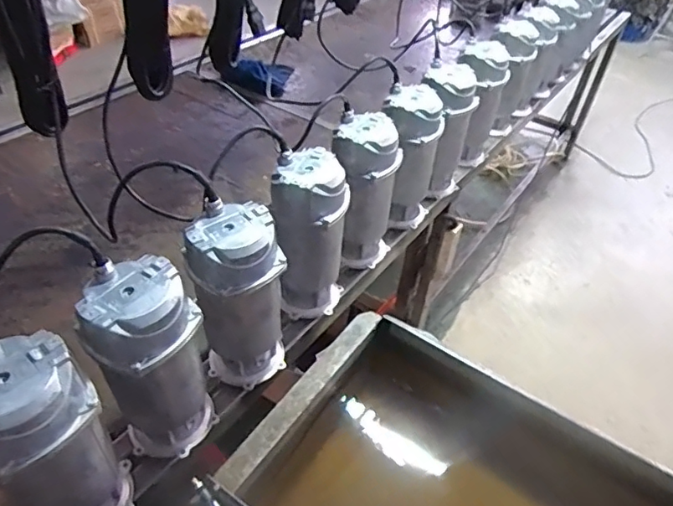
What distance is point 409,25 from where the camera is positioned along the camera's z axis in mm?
2021

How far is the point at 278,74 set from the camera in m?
1.823

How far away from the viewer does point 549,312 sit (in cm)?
219.9

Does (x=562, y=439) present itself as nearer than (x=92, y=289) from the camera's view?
No

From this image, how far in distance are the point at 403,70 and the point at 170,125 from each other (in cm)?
90.9

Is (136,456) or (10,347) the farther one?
(136,456)

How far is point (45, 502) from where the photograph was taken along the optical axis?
59.1 centimetres

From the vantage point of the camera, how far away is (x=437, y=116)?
3.475 feet

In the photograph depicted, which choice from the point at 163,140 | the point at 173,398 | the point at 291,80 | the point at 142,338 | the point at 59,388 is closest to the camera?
the point at 59,388

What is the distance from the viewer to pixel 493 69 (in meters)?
1.266

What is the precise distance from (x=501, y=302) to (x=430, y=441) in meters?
1.224

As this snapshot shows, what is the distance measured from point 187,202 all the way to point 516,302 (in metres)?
1.469

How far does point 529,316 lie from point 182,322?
1.801 m

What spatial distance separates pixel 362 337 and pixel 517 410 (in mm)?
314

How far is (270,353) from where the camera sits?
2.951ft

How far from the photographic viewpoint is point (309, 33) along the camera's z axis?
1883 millimetres

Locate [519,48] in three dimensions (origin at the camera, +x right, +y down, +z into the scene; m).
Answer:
(0.494, -0.553, 1.411)

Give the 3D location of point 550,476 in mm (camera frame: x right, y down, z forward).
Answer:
(389, 405, 949)

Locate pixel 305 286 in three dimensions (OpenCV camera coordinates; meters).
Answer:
(-0.055, 0.060, 0.947)

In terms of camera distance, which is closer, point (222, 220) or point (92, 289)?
point (92, 289)

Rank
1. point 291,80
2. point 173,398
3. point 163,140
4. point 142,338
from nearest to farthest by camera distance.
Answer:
point 142,338 → point 173,398 → point 163,140 → point 291,80

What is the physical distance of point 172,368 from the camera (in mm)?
677

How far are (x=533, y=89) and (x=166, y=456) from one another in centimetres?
152.3
